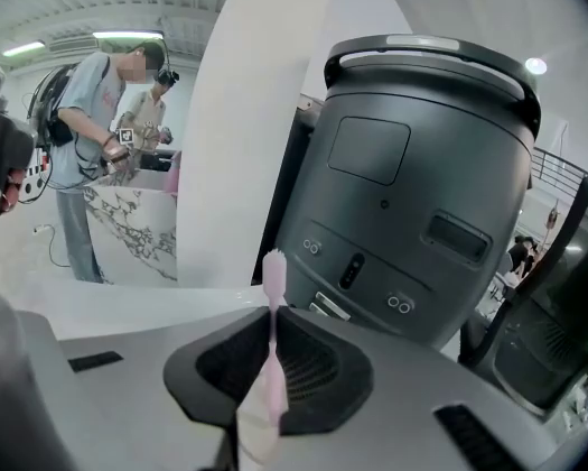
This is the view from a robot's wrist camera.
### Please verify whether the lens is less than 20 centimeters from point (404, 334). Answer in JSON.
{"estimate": false}

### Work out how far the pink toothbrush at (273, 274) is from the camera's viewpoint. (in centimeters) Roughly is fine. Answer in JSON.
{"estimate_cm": 11}

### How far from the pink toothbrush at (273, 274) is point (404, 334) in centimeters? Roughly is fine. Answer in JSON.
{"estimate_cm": 36}

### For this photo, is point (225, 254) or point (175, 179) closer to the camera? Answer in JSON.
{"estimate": "point (225, 254)"}

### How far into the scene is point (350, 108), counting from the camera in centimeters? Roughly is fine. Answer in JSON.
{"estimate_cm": 31}

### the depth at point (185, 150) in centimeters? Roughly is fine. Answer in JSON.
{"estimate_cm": 29}

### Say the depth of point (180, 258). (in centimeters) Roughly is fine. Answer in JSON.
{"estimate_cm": 40}

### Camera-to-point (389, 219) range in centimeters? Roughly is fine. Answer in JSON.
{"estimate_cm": 30}

